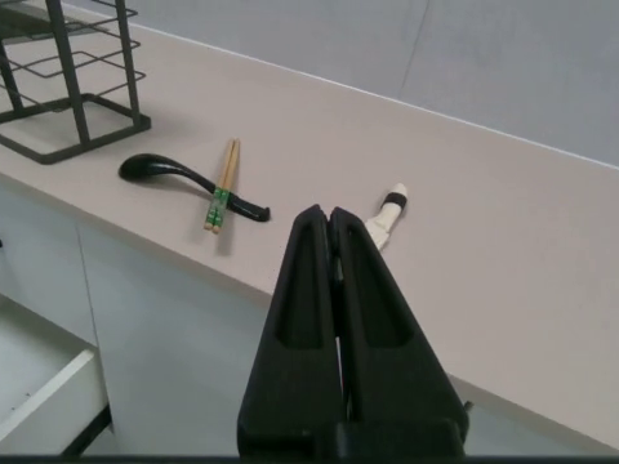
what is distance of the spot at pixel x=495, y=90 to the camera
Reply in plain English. The photo places the spot at pixel x=495, y=90 at a depth of 0.793 m.
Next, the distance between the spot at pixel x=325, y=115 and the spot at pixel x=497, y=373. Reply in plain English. The spot at pixel x=325, y=115 and the spot at pixel x=497, y=373 are 0.465 m apart.
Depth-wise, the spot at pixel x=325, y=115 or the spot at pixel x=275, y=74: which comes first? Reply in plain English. Between the spot at pixel x=325, y=115 and the spot at pixel x=275, y=74, the lens is nearest to the spot at pixel x=325, y=115.
